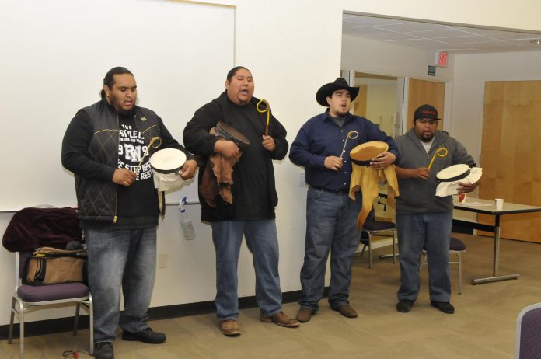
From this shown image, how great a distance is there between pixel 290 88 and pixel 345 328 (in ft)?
6.08

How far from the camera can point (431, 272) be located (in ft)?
16.3

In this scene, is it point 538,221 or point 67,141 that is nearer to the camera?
point 67,141

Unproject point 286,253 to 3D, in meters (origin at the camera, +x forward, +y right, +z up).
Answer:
(5.00, 0.13, -0.59)

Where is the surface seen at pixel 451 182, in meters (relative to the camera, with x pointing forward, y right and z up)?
(4.60, 1.32, -0.03)

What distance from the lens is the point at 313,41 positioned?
16.3 feet

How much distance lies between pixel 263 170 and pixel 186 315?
1.27 m

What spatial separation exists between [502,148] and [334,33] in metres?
4.15

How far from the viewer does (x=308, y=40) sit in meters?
4.95

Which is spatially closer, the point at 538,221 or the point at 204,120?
the point at 204,120

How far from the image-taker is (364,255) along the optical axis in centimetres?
707

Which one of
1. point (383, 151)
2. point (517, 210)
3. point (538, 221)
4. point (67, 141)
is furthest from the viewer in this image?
point (538, 221)

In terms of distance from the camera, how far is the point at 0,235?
3.94m

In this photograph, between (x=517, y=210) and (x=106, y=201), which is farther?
(x=517, y=210)

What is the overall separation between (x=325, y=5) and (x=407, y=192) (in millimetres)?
1603

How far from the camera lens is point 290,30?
4.86m

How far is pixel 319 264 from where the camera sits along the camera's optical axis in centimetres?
464

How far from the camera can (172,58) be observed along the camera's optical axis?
172 inches

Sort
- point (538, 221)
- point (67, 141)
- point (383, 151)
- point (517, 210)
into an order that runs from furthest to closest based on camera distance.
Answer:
1. point (538, 221)
2. point (517, 210)
3. point (383, 151)
4. point (67, 141)

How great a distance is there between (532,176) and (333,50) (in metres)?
4.18

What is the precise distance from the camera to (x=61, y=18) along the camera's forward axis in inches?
157

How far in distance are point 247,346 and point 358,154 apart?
1499mm

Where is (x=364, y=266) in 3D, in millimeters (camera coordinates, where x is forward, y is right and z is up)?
(6453, 956, -893)
